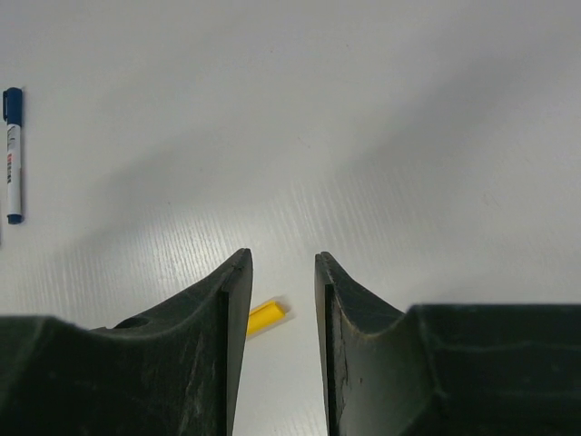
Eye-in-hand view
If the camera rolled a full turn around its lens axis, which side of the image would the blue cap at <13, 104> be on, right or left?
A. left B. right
A
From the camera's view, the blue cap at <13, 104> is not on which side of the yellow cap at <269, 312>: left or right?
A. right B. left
A
